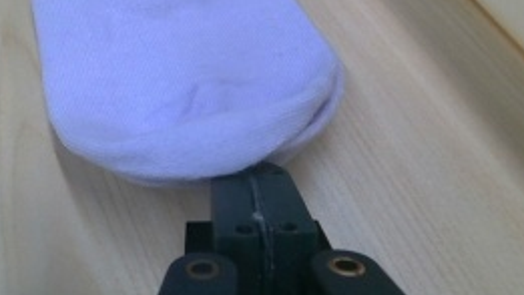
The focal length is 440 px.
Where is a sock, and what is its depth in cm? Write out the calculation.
Pixel: (175, 53)
Opposite edges: (43, 58), (336, 58)
Span in pixels = 336 - 43 = 293 px
Actual span ~ 8.6 cm
Distance from the camera = focal length * actual span / span in pixels = 440 * 8.6 / 293 = 12.9 cm
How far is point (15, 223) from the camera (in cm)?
11.7
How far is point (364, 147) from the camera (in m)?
0.123
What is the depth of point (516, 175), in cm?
11.6
